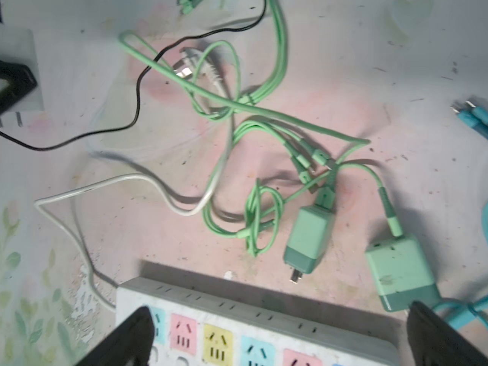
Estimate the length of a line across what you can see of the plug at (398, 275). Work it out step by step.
True span ≈ 4.0 cm
Edges: (375, 284), (428, 265)
Apparent span = √((428 − 375)² + (284 − 265)²) = 56 px
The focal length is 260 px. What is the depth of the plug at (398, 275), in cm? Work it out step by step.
Distance from the camera = focal length × true span / apparent span = 260 × 4.0 / 56 = 18.6 cm
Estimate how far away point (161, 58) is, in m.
0.33
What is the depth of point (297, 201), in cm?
25.1
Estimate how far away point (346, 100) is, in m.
0.24
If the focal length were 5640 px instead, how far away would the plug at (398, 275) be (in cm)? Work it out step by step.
Distance from the camera = focal length × true span / apparent span = 5640 × 4.0 / 56 = 402.9 cm
